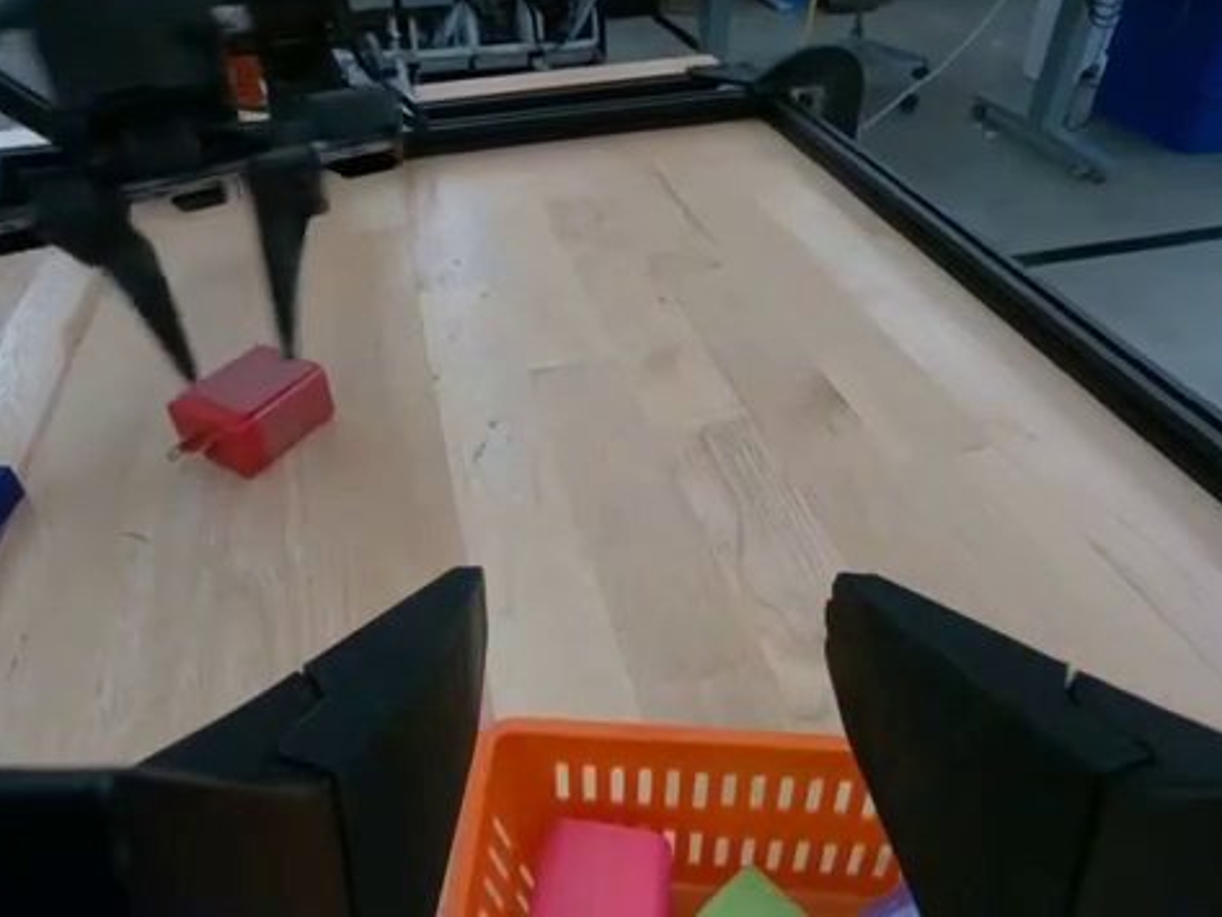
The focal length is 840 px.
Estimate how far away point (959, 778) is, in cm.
7.5
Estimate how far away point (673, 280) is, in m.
0.488
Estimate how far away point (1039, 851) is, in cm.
6.4
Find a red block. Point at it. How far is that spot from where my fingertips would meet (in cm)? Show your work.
Where the fingertips would meet: at (654, 600), depth ≈ 10.9 cm
Red block: at (251, 406), depth ≈ 35.9 cm
Ahead = object depth - fingertip depth = 35.9 - 10.9 = 25.0 cm
Right of the fingertips ≈ -14.9 cm
Down from the fingertips ≈ -4.0 cm
Distance = √(ahead² + right² + down²) = √(25.0² + (-14.9)² + (-4.0)²) = 29.4 cm
